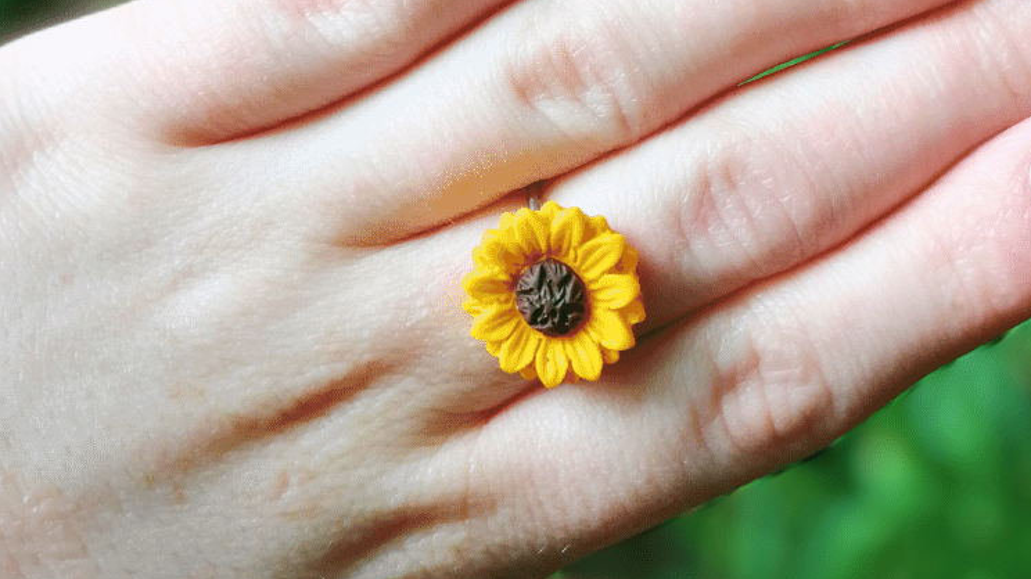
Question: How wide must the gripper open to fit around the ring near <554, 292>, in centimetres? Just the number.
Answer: 1.6

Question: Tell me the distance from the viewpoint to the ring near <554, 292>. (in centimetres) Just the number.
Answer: 17.4

